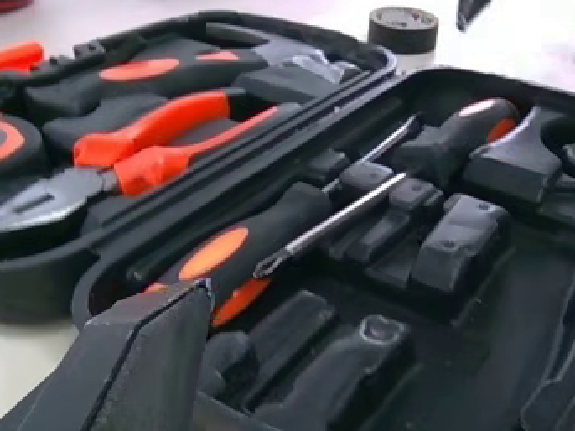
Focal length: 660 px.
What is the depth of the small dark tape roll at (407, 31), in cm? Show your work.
Real size ≈ 4.7 cm
Edge pixels: (367, 31), (436, 31)
Size in pixels = 436 - 367 = 69 px
Depth = focal length × real size / size in pixels = 660 × 4.7 / 69 = 45.0 cm
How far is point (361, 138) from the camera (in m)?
0.293
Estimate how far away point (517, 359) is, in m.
0.205
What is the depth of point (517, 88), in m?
0.332
